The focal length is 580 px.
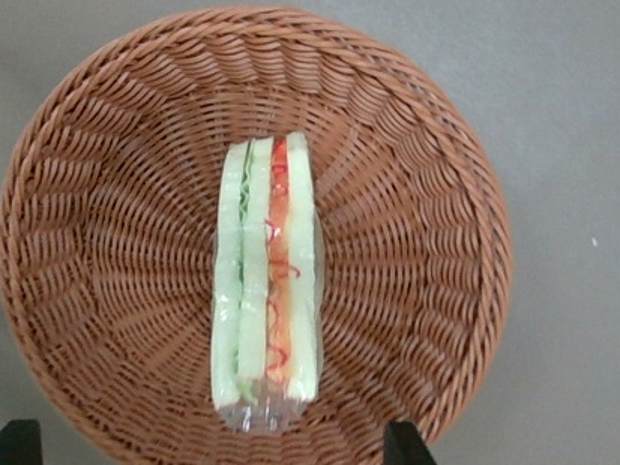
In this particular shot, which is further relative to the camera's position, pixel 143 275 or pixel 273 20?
pixel 143 275

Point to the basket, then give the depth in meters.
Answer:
(77,251), 0.367 meters

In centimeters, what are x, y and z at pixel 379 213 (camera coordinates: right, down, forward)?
(4.0, -1.1, 35.2)

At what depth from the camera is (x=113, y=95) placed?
0.318m

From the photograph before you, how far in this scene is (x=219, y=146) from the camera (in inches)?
13.61

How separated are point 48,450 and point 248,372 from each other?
0.252 meters

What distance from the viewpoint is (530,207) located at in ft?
1.195

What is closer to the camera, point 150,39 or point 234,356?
point 234,356

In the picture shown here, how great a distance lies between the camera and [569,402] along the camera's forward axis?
393mm

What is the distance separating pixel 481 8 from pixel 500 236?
13.1cm

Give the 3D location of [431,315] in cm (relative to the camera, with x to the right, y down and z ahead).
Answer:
(7.3, 5.0, 35.9)

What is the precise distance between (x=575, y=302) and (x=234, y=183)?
0.743ft

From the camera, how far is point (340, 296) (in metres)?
0.362

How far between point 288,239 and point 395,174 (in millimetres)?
93

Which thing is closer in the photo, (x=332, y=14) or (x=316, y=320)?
(x=316, y=320)

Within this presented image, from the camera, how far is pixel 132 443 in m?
0.359

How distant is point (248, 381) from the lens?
0.848 ft

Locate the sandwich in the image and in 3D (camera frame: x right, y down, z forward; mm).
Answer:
(266, 282), at (-22, 24, 282)

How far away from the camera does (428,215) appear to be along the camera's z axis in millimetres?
351
